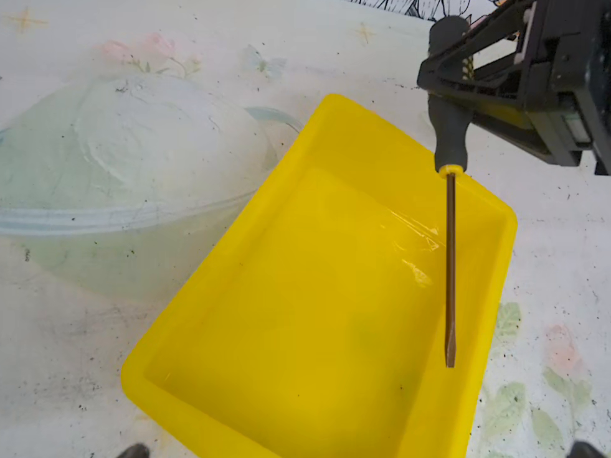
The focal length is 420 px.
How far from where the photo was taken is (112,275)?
296mm

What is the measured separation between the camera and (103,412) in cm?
25.8

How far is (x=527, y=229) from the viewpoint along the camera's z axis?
1.297ft

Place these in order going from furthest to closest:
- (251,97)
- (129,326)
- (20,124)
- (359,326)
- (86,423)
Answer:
(251,97) > (20,124) > (359,326) > (129,326) > (86,423)

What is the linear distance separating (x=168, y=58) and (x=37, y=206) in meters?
0.166

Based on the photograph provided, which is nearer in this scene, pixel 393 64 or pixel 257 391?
pixel 257 391

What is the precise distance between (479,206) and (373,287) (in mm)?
103

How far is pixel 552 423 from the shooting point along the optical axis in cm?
30.9

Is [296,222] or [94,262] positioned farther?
[296,222]

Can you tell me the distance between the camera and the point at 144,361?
8.17 inches

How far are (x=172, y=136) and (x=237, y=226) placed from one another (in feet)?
0.463

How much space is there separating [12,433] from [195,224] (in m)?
0.151

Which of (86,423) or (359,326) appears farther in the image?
(359,326)

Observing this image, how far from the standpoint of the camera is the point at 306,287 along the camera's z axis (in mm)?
315

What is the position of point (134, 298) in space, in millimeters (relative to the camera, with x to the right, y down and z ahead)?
(-108, 43, 291)

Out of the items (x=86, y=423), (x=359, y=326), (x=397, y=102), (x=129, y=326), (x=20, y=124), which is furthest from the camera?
(x=397, y=102)

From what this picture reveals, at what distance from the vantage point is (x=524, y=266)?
375 millimetres

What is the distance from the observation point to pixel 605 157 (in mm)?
190

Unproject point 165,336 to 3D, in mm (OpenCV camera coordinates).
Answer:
(-66, 49, 215)

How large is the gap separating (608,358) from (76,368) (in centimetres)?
42.0

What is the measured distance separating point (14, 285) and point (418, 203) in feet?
0.929

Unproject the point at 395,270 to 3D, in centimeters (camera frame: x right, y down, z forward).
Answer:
(7.6, 3.2, 33.8)

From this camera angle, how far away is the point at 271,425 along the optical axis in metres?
0.269
